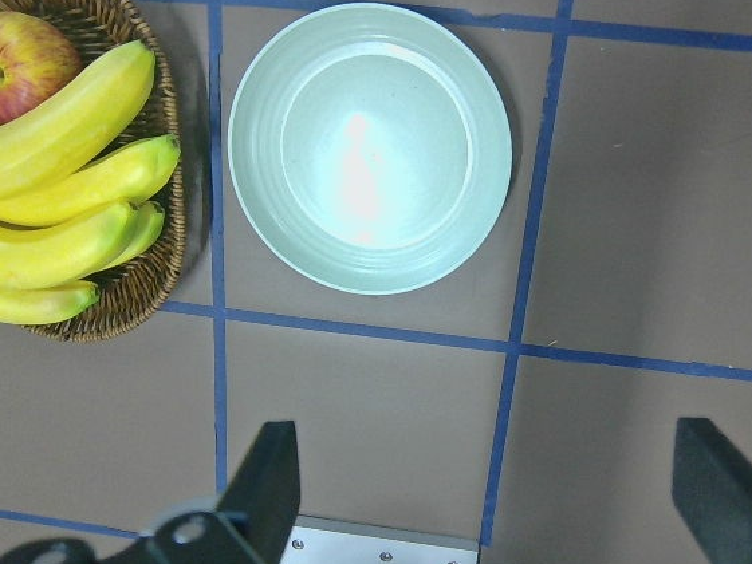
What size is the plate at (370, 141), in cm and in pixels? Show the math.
Actual size ≈ 19.6 cm
Edge pixels: (369, 3), (369, 294)
Size in pixels = 294 − 3 = 291 px
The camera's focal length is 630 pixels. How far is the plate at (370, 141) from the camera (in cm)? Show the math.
Distance from the camera = focal length × actual size ÷ size in pixels = 630 × 19.6 ÷ 291 = 42.4 cm
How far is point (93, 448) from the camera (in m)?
0.559
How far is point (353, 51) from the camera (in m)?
0.420
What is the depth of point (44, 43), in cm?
39.3
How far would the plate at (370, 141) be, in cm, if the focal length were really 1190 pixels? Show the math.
Distance from the camera = focal length × actual size ÷ size in pixels = 1190 × 19.6 ÷ 291 = 80.2 cm
